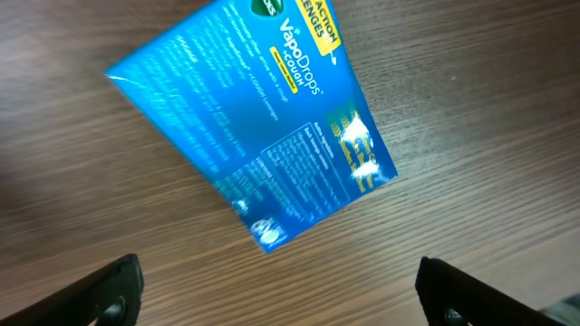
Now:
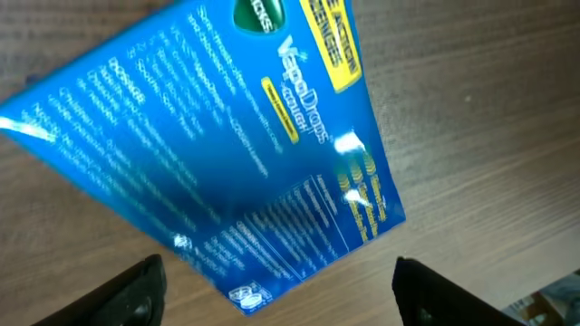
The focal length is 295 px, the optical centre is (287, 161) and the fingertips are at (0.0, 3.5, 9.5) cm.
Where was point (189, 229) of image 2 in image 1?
[223, 159]
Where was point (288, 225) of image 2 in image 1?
[295, 165]
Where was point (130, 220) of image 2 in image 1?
[183, 151]
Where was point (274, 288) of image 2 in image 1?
[288, 227]
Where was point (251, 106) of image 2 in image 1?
[264, 67]
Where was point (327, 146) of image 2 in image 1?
[319, 97]
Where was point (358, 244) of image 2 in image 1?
[357, 195]
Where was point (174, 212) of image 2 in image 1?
[214, 145]
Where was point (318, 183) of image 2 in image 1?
[316, 129]
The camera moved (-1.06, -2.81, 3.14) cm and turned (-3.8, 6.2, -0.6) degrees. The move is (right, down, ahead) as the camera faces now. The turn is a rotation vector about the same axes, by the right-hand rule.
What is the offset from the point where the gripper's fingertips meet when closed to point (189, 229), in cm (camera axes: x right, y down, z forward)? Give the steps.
Same point in image 1: (223, 159)
Lens distortion: small
With the camera's turn undone = (223, 159) rotated by (3.8, -6.2, 0.6) degrees = (189, 138)
Shift in y = 138 - 229 = -91 px
Pixels from centre = 138 - 161 = -23 px
Depth = (focal length * move down - pixels from centre * move ahead) / shift = (295 * (-2.81) - (-23) * 3.14) / (-91) = (-828.95 - (-72.22)) / (-91) = -756.73 / (-91) = 8.3 cm
Right of the camera = (x - centre x) * depth / focal length = (189 - 287) * 8.3 / 295 = -2.8 cm
Down from the camera = (y - centre y) * depth / focal length = (229 - 161) * 8.3 / 295 = 1.9 cm
Offset = (right, down, depth) - fingertips = (-2.8, 1.9, 8.3) - (0.0, 3.5, 9.5) = (-2.8, -1.6, -1.2) cm
Between the fingers? no
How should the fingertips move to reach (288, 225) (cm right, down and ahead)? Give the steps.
Same point in image 1: (295, 165)
Lens distortion: small
With the camera's turn undone = (295, 165) rotated by (3.8, -6.2, 0.6) degrees = (263, 145)
Shift in y = 145 - 225 = -80 px
Pixels from centre = 145 - 161 = -16 px
Depth = (focal length * move down - pixels from centre * move ahead) / shift = (295 * (-2.81) - (-16) * 3.14) / (-80) = (-828.95 - (-50.24)) / (-80) = -778.71 / (-80) = 9.7 cm
Right of the camera = (x - centre x) * depth / focal length = (288 - 287) * 9.7 / 295 = 0.0 cm
Down from the camera = (y - centre y) * depth / focal length = (225 - 161) * 9.7 / 295 = 2.1 cm
Offset = (right, down, depth) - fingertips = (0.0, 2.1, 9.7) - (0.0, 3.5, 9.5) = (0.0, -1.4, 0.2) cm
Between the fingers? maybe
